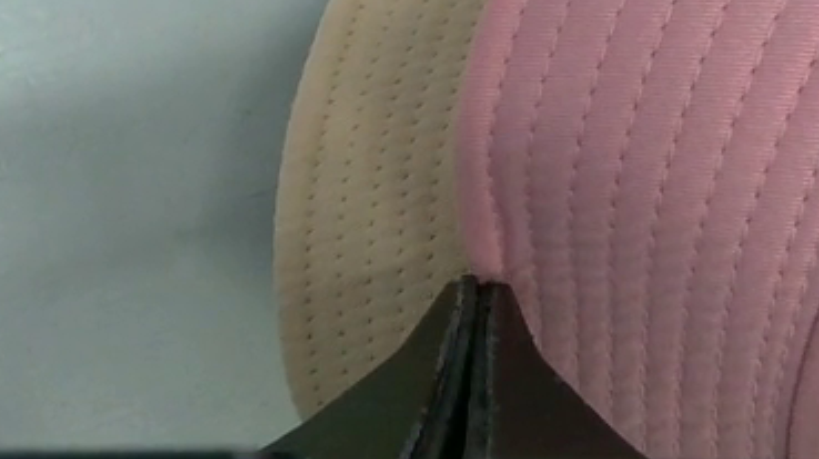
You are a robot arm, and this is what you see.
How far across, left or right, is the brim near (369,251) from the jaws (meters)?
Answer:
To line the gripper up with the brim near (369,251), it needs to move 0.022 meters left.
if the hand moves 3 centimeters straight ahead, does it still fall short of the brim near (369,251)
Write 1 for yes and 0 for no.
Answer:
0
